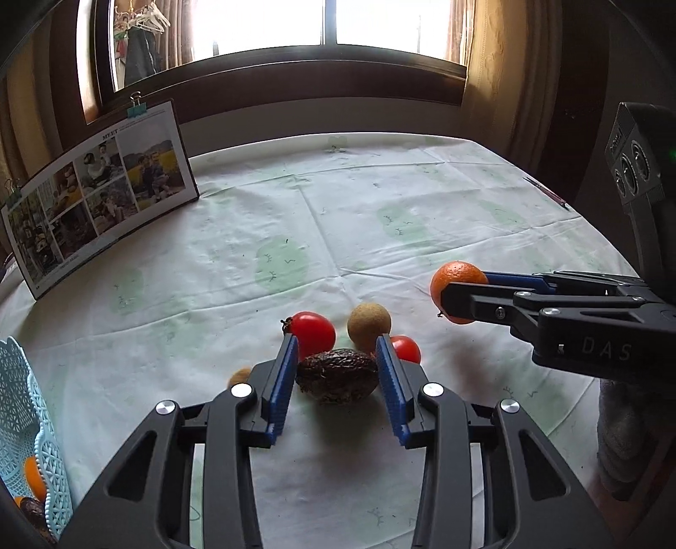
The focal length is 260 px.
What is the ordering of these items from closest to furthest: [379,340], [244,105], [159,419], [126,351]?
1. [159,419]
2. [379,340]
3. [126,351]
4. [244,105]

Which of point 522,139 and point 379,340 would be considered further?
point 522,139

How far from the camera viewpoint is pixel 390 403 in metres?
0.086

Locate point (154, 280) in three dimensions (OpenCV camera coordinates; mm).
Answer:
(-161, 3, 191)

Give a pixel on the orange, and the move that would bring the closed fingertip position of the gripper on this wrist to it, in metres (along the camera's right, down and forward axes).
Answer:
(459,279), offset (0.069, -0.034, 0.003)

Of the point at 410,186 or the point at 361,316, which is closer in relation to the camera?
the point at 361,316

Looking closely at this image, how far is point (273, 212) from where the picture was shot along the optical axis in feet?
0.845

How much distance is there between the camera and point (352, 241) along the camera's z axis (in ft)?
0.737

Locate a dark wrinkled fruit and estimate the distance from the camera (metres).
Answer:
(336, 376), 0.109 metres

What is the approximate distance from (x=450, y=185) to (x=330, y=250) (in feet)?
0.704

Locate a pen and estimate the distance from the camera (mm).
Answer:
[547, 193], 340 mm

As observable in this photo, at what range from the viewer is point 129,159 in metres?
0.213

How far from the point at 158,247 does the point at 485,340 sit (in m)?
0.303

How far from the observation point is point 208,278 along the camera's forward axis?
7.60 inches

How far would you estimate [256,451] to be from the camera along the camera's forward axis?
10.8 cm

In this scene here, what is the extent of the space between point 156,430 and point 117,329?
0.524 ft

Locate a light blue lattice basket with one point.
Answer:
(25, 422)

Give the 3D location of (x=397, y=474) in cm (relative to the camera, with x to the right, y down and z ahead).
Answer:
(3.1, 10.0, 10.1)

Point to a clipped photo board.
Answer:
(102, 203)

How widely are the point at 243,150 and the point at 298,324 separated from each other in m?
0.330

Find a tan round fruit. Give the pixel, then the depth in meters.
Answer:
(369, 323), 0.144 meters

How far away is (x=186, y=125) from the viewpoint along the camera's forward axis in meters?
0.493

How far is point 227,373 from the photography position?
13.9 cm
